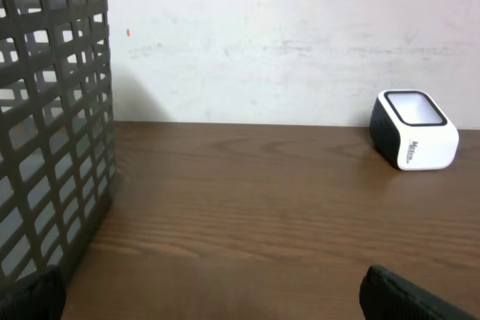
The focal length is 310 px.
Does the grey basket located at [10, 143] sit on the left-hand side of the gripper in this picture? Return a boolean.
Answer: True
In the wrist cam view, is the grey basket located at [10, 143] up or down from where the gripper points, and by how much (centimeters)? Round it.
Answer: up by 1
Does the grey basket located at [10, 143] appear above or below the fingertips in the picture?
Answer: Above
